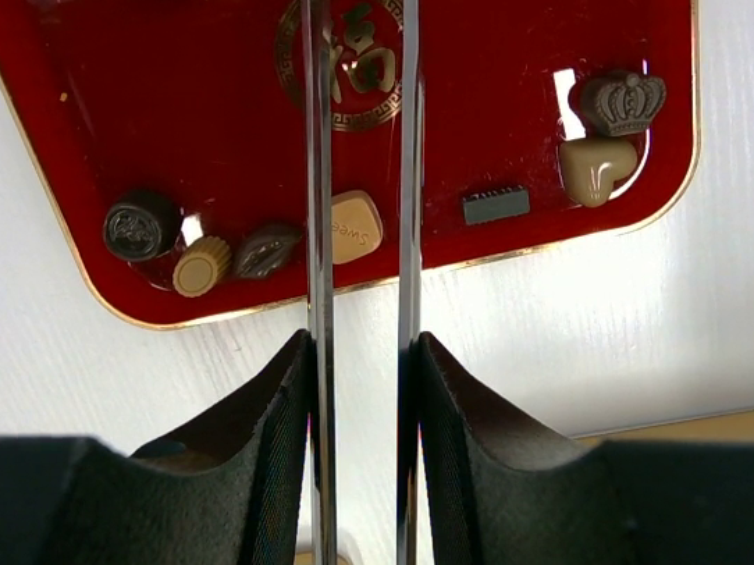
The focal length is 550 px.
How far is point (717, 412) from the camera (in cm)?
26.1
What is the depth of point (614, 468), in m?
0.034
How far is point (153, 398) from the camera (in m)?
0.255
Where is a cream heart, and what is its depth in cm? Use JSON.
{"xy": [591, 163], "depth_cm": 20.7}
